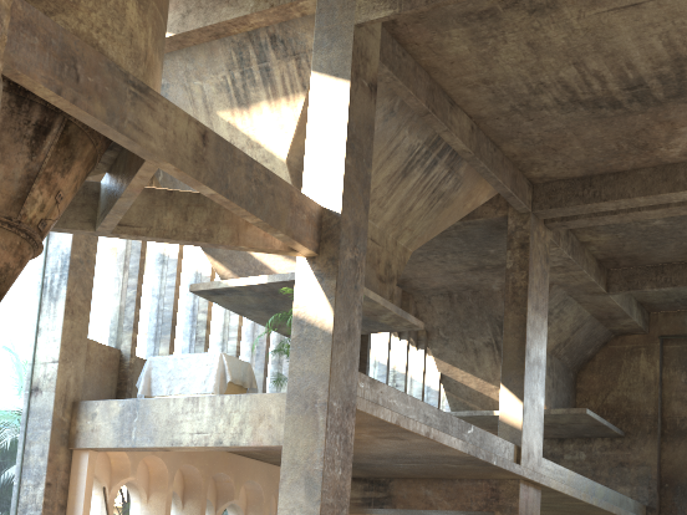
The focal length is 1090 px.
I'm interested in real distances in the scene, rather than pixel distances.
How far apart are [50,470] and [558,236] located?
11758 millimetres

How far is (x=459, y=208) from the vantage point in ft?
67.5

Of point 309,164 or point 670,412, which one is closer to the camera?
point 309,164

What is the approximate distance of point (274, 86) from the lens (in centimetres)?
1640

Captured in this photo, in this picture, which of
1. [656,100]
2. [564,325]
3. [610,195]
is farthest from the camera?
[564,325]

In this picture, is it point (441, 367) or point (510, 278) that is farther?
point (441, 367)

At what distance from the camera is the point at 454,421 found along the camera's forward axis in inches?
682

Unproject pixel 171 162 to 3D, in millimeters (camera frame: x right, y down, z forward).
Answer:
(-1786, -980, 11468)

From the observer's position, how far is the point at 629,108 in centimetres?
1814

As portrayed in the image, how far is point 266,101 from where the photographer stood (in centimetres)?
1653

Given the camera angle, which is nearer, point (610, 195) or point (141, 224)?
point (141, 224)

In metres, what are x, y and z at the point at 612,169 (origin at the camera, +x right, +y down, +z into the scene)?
(4.71, -1.48, 20.38)

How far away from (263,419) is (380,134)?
5.67m

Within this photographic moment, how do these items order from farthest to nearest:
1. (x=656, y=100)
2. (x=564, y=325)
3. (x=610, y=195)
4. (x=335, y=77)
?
(x=564, y=325) → (x=610, y=195) → (x=656, y=100) → (x=335, y=77)

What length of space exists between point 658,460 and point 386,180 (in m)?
13.1

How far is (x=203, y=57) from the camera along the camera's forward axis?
54.9 feet

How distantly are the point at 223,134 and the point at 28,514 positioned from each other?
6.43 m

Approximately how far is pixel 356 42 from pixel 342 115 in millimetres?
1017

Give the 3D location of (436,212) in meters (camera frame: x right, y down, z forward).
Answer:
(1.63, -0.77, 20.15)

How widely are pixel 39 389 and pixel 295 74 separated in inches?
232

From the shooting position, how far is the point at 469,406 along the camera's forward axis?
1090 inches

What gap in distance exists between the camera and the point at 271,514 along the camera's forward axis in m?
20.4

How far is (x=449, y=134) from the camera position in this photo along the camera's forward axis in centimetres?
1801
